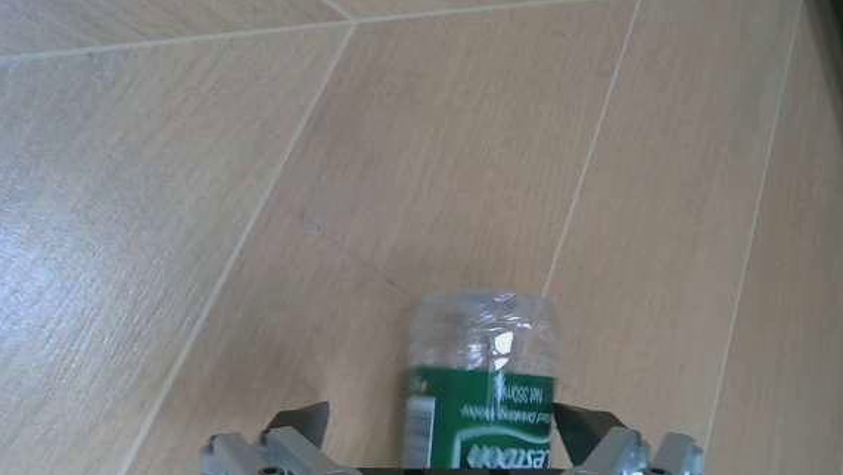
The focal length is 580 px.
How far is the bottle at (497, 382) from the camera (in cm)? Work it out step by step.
Actual size ≈ 6.0 cm
Edge pixels: (405, 376), (556, 387)
Size in pixels = sqrt((556 - 405)^2 + (387 - 376)^2) = 151 px
Distance from the camera = focal length * actual size / size in pixels = 580 * 6.0 / 151 = 23.0 cm
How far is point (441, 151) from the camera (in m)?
0.272
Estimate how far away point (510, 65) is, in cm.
29.7
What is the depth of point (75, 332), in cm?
19.6
